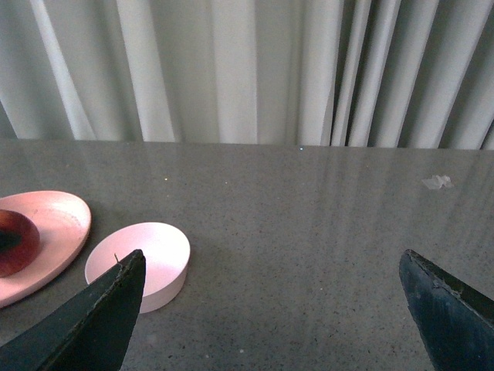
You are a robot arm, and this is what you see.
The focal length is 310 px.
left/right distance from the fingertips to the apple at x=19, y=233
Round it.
Left 0.30 m.
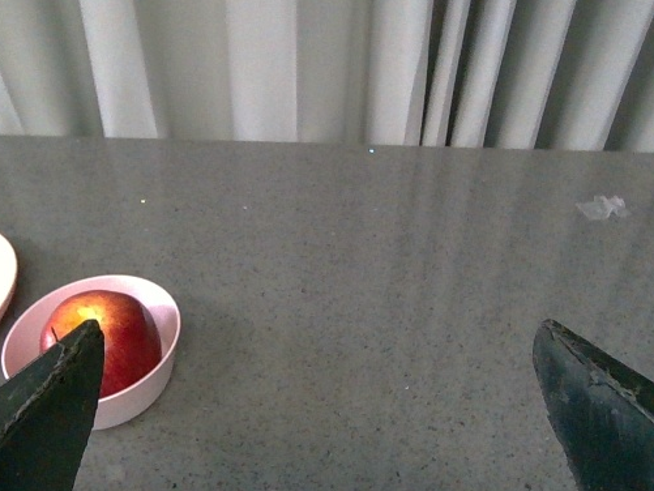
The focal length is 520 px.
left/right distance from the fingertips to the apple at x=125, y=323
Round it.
Left 0.11 m.
